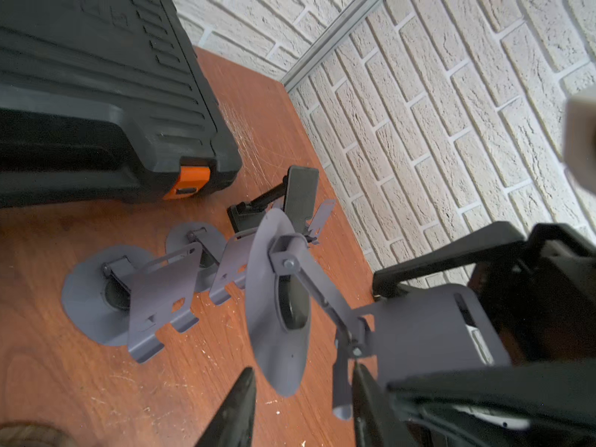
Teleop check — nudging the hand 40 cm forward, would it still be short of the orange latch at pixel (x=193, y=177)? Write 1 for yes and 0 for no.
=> 0
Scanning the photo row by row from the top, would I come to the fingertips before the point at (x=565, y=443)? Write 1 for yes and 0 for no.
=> 1.
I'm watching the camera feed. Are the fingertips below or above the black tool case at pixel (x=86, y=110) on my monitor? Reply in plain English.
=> The fingertips appear below the black tool case at pixel (x=86, y=110) in the 2D image.
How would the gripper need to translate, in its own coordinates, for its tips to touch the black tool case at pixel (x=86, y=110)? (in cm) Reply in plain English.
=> 17 cm to the left, 8 cm up and 15 cm forward from the fingertips.
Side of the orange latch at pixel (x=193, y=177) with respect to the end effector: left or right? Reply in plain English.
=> Left for the orange latch at pixel (x=193, y=177).
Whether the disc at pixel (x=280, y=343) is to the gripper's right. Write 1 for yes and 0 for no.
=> 0
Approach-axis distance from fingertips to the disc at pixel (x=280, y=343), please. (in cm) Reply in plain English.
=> I'd say 2 cm.
